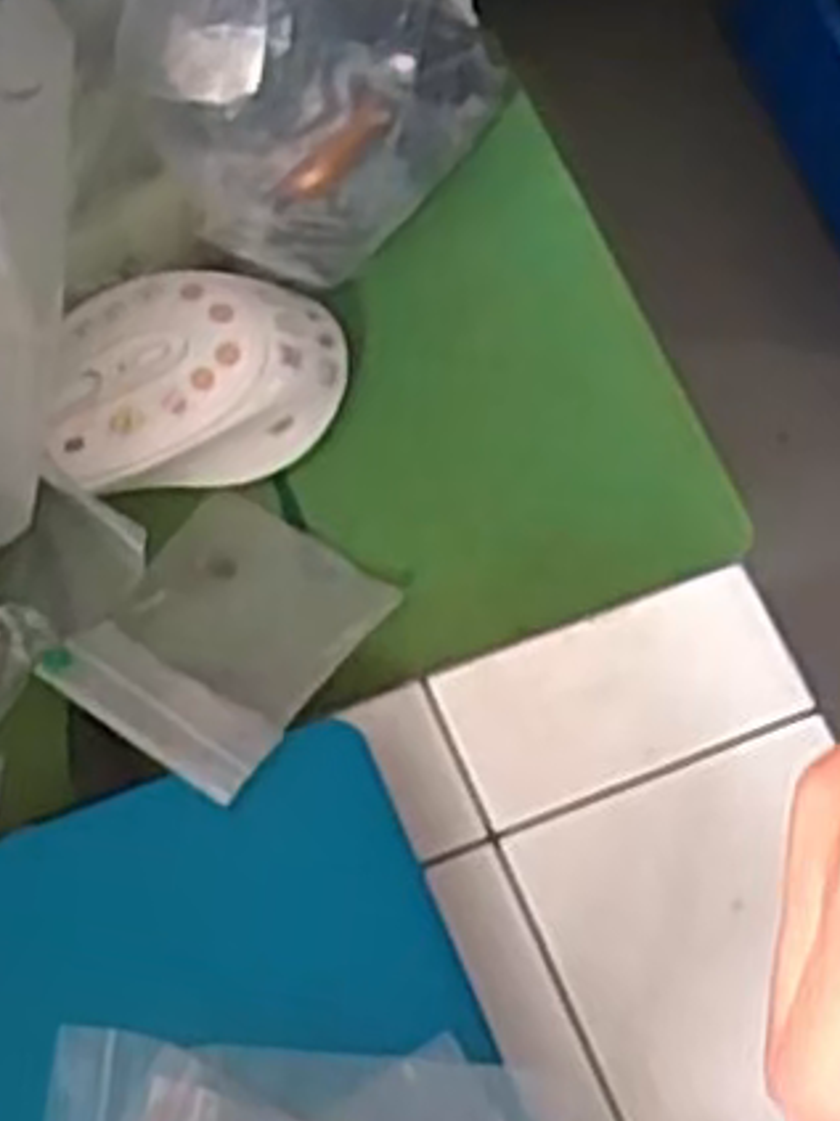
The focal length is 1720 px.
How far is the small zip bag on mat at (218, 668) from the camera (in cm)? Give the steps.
Edges: (309, 533), (130, 747)
Physical size ≈ 8.1 cm
Size in the image = √((309 − 130)² + (747 − 533)²) = 279 px
Distance from the camera = focal length × physical size ÷ size in the image = 1720 × 8.1 ÷ 279 = 49.9 cm
